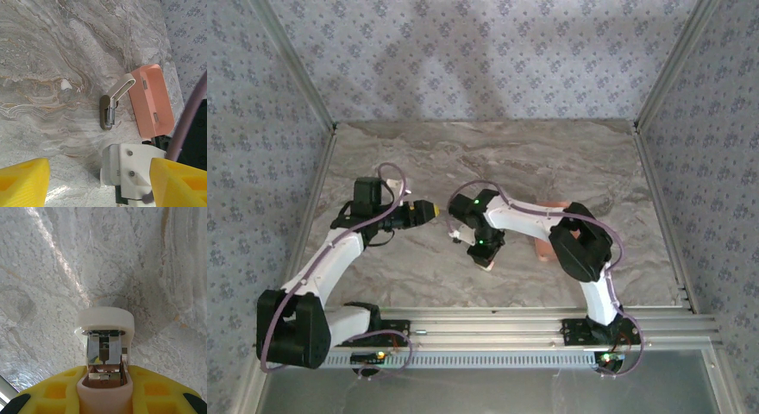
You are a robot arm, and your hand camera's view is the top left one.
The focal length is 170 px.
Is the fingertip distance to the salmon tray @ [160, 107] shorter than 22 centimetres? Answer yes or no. no
